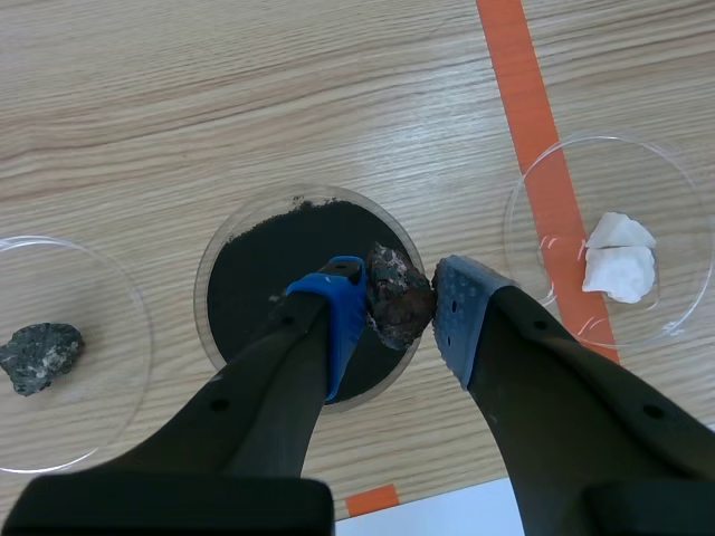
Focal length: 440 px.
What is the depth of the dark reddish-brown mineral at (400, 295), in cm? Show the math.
Physical size ≈ 3.3 cm
Edges: (400, 253), (402, 351)
Size in pixels = √((402 - 400)² + (351 - 253)²) = 98 px
Depth = focal length · physical size / size in pixels = 440 · 3.3 / 98 = 14.8 cm
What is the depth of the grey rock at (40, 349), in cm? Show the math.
Physical size ≈ 2.3 cm
Edges: (26, 326), (57, 378)
Size in pixels = √((57 - 26)² + (378 - 326)²) = 61 px
Depth = focal length · physical size / size in pixels = 440 · 2.3 / 61 = 16.6 cm
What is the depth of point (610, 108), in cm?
20.2
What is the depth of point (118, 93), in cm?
19.4
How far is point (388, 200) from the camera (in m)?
0.192
